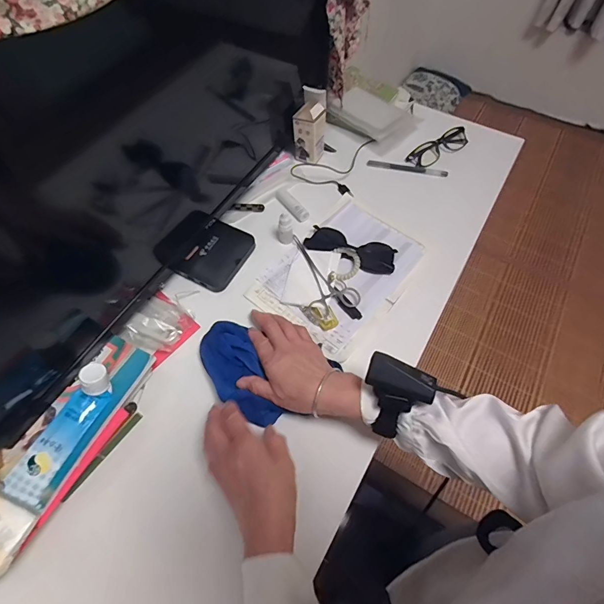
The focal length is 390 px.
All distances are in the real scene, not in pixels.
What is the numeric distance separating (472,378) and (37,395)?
882 millimetres

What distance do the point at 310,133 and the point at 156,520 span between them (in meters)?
0.599

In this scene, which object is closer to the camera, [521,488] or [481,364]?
[521,488]

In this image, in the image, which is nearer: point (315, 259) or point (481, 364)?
point (315, 259)

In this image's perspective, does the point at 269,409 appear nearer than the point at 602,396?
Yes

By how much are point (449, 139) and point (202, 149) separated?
0.453m

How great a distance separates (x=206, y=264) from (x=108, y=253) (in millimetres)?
167

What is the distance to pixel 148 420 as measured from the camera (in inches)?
20.07

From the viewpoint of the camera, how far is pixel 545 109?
4.795 feet

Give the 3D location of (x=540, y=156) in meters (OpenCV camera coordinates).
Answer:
(0.745, -0.457, 1.184)

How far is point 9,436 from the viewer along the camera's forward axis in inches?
16.97

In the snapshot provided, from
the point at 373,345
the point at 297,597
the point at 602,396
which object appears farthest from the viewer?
the point at 602,396

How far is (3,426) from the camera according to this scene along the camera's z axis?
0.433 m

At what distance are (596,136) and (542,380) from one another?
3.652 feet

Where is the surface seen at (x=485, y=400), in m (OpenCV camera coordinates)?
(0.184, 0.098, 0.393)

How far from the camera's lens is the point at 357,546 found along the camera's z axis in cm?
111.0

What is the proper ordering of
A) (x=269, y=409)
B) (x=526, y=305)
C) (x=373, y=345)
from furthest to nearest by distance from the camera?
(x=526, y=305) > (x=373, y=345) > (x=269, y=409)

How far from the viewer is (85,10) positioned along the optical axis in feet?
0.894

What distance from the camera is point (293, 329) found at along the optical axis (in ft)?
1.661

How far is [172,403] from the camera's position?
523 millimetres

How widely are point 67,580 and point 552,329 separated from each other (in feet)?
3.595

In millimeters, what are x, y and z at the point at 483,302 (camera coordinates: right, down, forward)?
(494, -1, 1053)

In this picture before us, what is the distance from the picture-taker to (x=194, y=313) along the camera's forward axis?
21.57 inches
